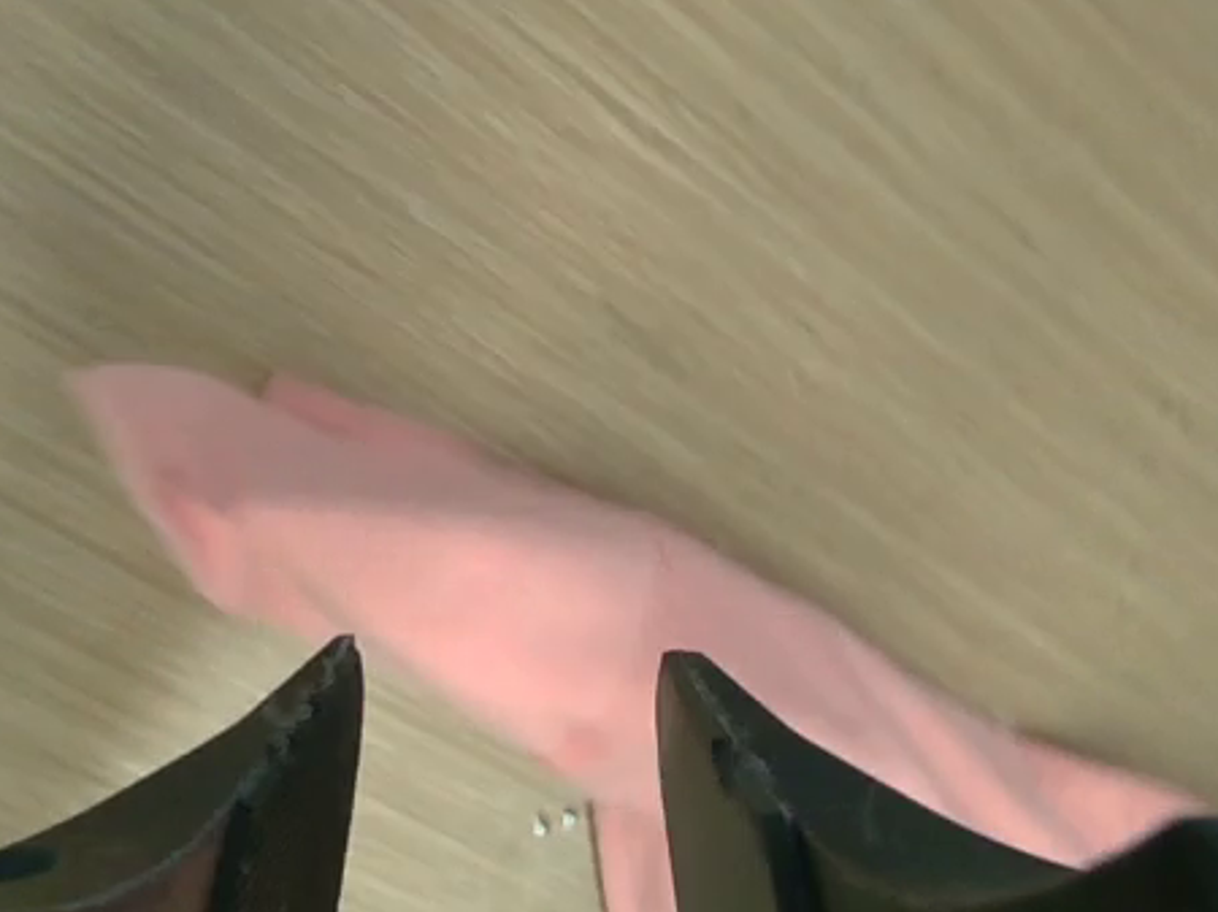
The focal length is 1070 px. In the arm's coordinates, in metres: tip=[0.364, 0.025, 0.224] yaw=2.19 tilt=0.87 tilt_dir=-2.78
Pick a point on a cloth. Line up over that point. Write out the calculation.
Cloth: at (326, 515)
Spot straight below the gripper: (338, 564)
Gap right in the image: about -0.003 m
Gap up in the image: about 0.016 m
Image right, in the arm's axes = (cos(yaw), sin(yaw)) = (cos(2.19), sin(2.19)) = (-0.580, 0.814)
Image up, in the arm's axes = (-sin(yaw), cos(yaw)) = (-0.814, -0.580)
Move = gap right * image right + gap up * image up = -0.003 * (-0.580, 0.814) + 0.016 * (-0.814, -0.580) = (-0.011, -0.012) m
Goal = tip + move = (0.364, 0.025) + (-0.011, -0.012) = (0.353, 0.013) m
Distance to move = sqrt((-0.011)^2 + (-0.012)^2) = 0.016 m
Already lined up (within 0.02 m)? 0.016 < 0.02, so yes
